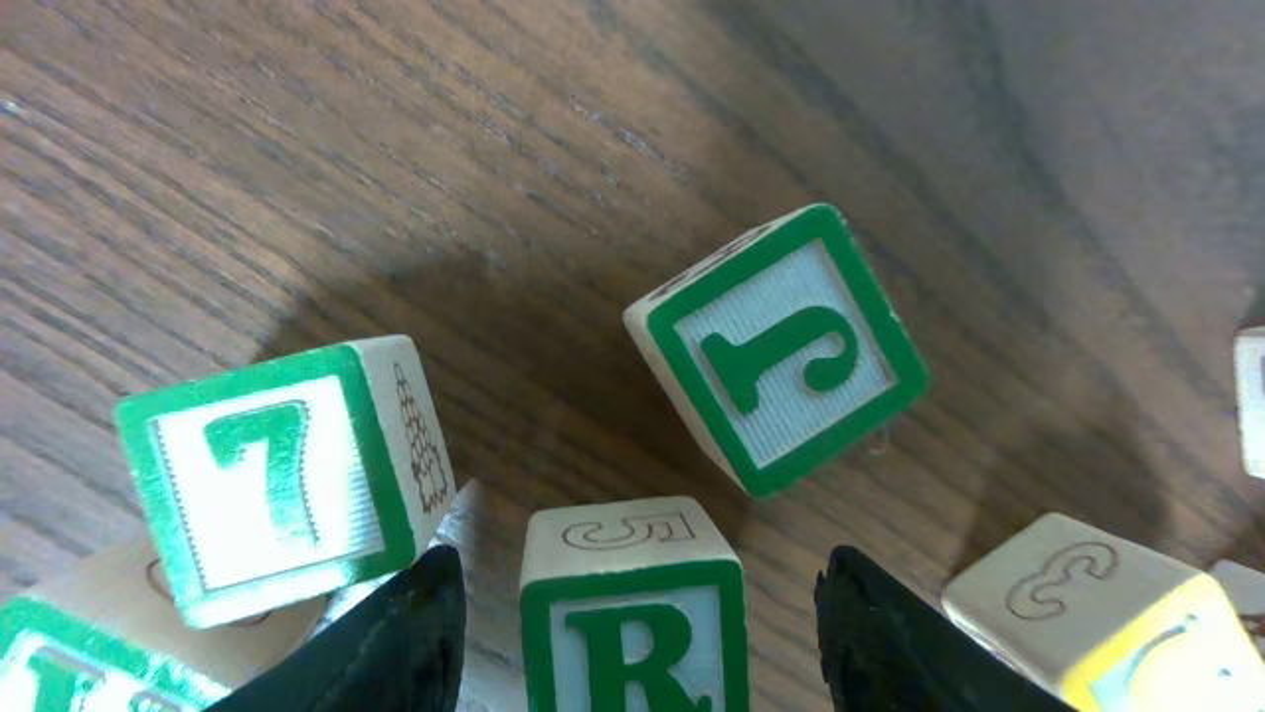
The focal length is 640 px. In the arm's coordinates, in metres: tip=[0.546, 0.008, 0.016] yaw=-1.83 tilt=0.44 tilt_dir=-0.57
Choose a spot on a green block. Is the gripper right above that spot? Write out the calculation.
Green block: at (771, 337)
Where the gripper would land: (630, 584)
Offset right in the picture ≈ 0.016 m
Offset up in the picture ≈ 0.037 m
Picture right, in the arm's axes = (cos(yaw), sin(yaw)) = (cos(-1.83), sin(-1.83)) = (-0.256, -0.967)
Picture up, in the arm's axes = (-sin(yaw), cos(yaw)) = (0.967, -0.256)
Move = offset right × picture right + offset up × picture up = 0.016 × (-0.256, -0.967) + 0.037 × (0.967, -0.256) = (0.032, -0.025) m
Goal = tip + move = (0.546, 0.008) + (0.032, -0.025) = (0.578, -0.017) m
Distance to move = √(0.032² + (-0.025)²) = 0.041 m
Lined up (within 0.02 m)? 0.041 ≥ 0.02, so no
